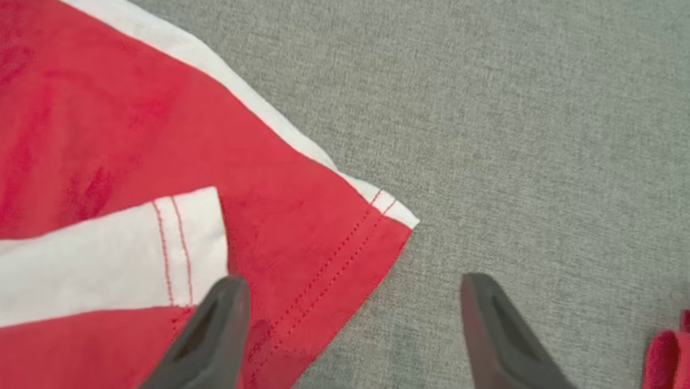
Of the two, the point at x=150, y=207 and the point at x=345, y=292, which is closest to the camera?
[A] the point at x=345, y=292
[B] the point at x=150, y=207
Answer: [B]
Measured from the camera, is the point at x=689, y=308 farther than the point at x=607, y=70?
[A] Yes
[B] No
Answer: [B]
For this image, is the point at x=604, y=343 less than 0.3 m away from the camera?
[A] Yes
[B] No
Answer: [A]
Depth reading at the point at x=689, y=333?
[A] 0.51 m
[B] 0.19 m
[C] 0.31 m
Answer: [B]
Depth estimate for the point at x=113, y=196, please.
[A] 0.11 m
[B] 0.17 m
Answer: [B]
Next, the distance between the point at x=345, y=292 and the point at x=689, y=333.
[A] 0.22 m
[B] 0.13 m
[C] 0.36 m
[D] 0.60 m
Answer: [B]
